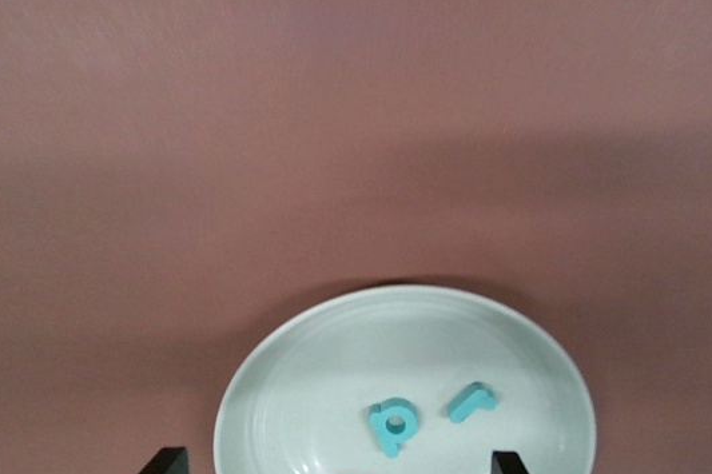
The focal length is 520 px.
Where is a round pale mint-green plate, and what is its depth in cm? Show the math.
Pixel: (293, 435)
Endpoints: (215, 439), (595, 439)
Apparent span = 595 - 215 = 380 px
True span: about 19.6 cm
Distance from the camera = focal length * true span / apparent span = 520 * 19.6 / 380 = 26.8 cm
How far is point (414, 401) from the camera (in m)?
0.28
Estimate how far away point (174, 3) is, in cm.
22.0
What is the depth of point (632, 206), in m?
0.25
